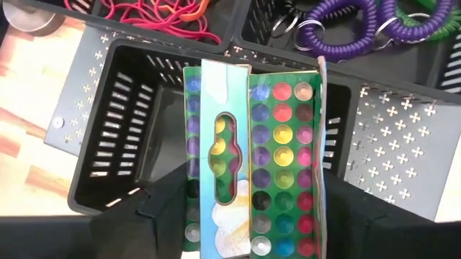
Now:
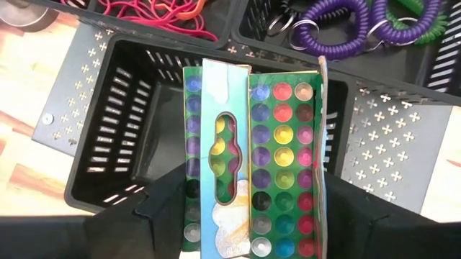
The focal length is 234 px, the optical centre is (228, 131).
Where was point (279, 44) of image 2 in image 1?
[283, 45]
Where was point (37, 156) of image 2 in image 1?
[49, 158]
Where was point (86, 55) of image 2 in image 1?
[93, 57]
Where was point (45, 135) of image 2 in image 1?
[57, 138]
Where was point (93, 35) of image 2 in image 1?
[99, 38]
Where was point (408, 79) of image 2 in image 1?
[419, 77]
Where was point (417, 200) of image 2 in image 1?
[429, 202]
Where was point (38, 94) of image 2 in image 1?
[49, 97]
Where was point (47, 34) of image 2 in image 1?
[55, 38]
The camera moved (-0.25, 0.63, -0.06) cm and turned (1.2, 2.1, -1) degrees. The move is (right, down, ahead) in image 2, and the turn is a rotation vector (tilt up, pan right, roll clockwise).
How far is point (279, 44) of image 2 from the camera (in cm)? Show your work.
Same point in image 1: (283, 45)
Lens distortion: small
With the camera's turn undone = (283, 45) rotated by (-1.2, -2.1, 1) degrees = (275, 52)
Disparity in y = 52 - 44 = 8 px, too small to triangulate
Depth ≈ 18.8 cm
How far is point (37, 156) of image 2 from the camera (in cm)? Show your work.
Same point in image 1: (49, 158)
Lens distortion: small
With the camera's turn undone = (49, 158) rotated by (-1.2, -2.1, 1) degrees = (34, 161)
Disparity in y = 161 - 156 = 5 px, too small to triangulate
Depth ≈ 34.9 cm
